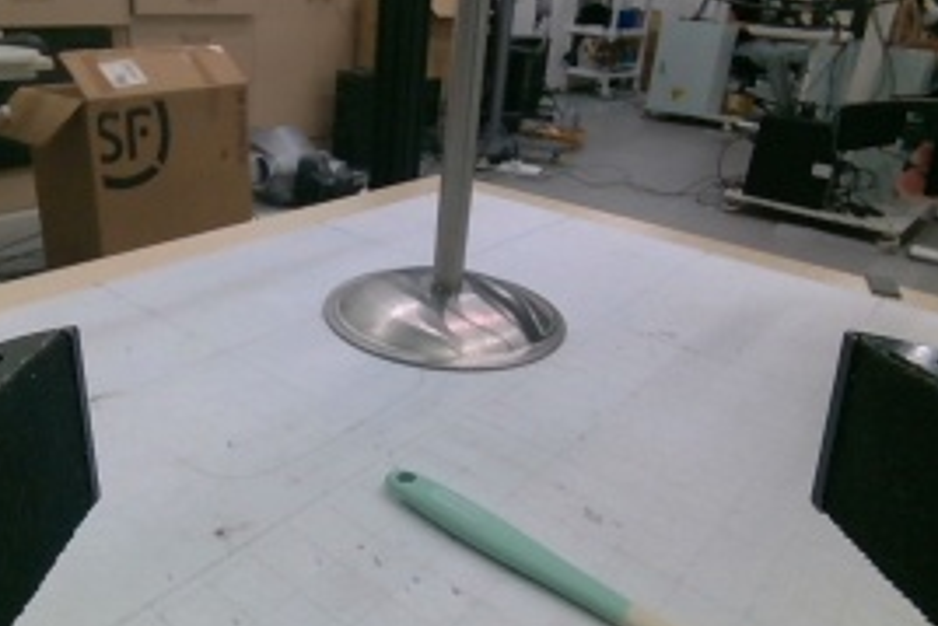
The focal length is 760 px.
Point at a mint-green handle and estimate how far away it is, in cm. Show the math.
Location: (435, 501)
Edge pixels: (388, 476), (625, 612)
Apparent span = sqrt((625 - 388)**2 + (612 - 476)**2) = 273 px
Physical span ~ 10.2 cm
Depth = focal length * physical span / apparent span = 760 * 10.2 / 273 = 28.4 cm
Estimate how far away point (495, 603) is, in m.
0.26
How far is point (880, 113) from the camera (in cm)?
38.2
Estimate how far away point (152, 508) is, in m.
0.30
